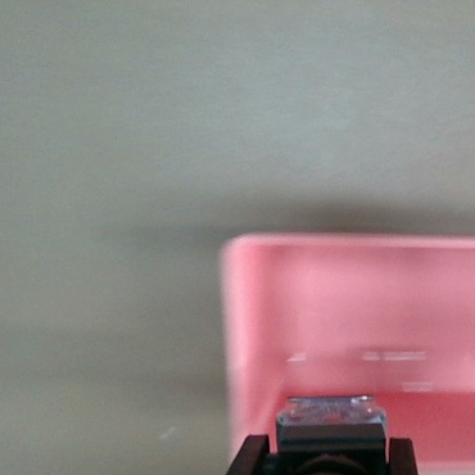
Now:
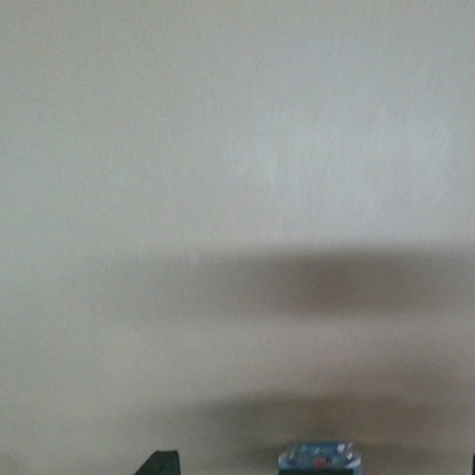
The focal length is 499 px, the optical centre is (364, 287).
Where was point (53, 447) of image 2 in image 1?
out of view
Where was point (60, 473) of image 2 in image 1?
out of view
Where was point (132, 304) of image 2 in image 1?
out of view
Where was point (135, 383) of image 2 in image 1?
out of view
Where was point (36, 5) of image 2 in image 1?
out of view
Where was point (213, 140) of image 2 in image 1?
out of view
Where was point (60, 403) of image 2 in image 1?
out of view
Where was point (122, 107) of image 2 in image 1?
out of view
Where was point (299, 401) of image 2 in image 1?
out of view
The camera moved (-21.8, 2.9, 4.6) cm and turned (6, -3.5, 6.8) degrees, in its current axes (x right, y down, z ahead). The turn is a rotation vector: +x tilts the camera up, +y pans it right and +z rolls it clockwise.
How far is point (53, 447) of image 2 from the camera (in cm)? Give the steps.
Match in image 1: out of view, so can't triangulate
Depth by eye: about 23.3 cm
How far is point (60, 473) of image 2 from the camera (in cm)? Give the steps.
Match in image 1: out of view, so can't triangulate
Depth by eye: about 23.5 cm
